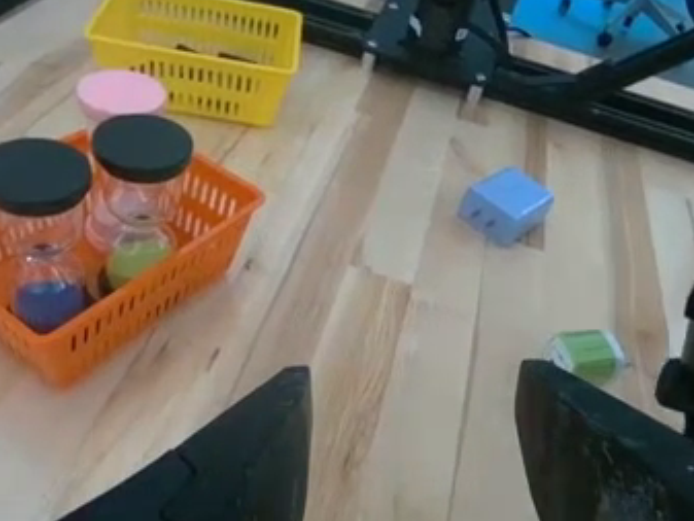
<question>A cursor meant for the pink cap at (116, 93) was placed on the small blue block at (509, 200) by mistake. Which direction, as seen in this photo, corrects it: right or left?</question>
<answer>left</answer>
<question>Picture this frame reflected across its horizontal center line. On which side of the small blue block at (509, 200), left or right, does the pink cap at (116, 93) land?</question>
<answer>left</answer>
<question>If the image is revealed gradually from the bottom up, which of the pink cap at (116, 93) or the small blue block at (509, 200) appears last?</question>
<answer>the pink cap</answer>
